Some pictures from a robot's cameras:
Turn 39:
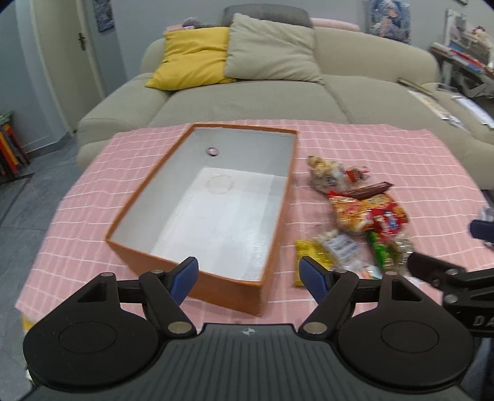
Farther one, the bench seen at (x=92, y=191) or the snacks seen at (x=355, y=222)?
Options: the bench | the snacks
the bench
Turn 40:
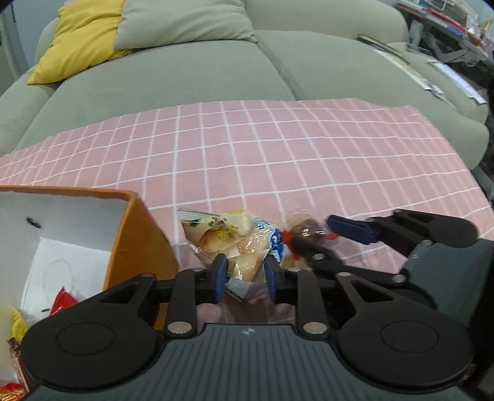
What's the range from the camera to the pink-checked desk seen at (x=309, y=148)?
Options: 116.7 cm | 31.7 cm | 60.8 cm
31.7 cm
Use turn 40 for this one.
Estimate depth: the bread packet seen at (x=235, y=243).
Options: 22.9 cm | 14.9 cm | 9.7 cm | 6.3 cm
14.9 cm
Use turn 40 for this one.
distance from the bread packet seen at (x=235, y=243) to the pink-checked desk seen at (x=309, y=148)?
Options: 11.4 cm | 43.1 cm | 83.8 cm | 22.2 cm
22.2 cm
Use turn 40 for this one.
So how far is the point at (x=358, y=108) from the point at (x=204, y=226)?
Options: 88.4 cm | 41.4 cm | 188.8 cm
41.4 cm
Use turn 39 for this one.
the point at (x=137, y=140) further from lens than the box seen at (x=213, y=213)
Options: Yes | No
Yes
